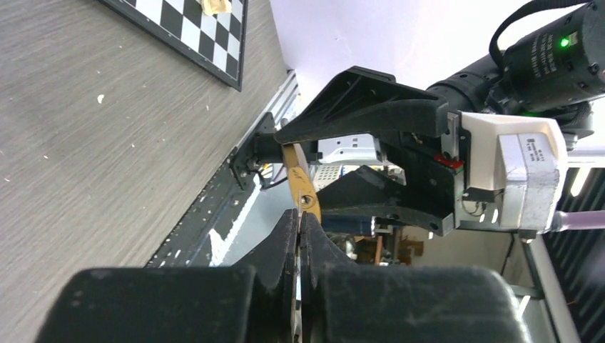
What's the camera depth reading for pixel x=543, y=91? Measure in mm. From the viewpoint of this photo, pixel x=543, y=91 is 206 mm away.
How far does pixel x=543, y=91 sit from pixel x=26, y=69? Measure in mm. A string stretched from pixel x=26, y=69 to pixel x=543, y=91 would measure 408 mm.
Of pixel x=198, y=226 and pixel x=446, y=275, which has the smaller depth? Of pixel x=198, y=226 and pixel x=446, y=275, the camera is closer to pixel x=446, y=275.
Compute the depth of pixel x=533, y=311 in camera coordinates. Measure in mm. Looking through the camera, pixel x=533, y=311 is about 3698 mm away.
If I'm looking through this camera, how far away is pixel x=26, y=69? Measure in mm. The camera sees pixel x=26, y=69 at a depth of 264 mm.
depth of pixel x=197, y=96
Measure in mm. The camera is separated from pixel x=197, y=96 by 478 mm.
I'd like the distance from the camera to pixel x=64, y=132. Measure in mm. The camera is separated from pixel x=64, y=132 by 295 mm.
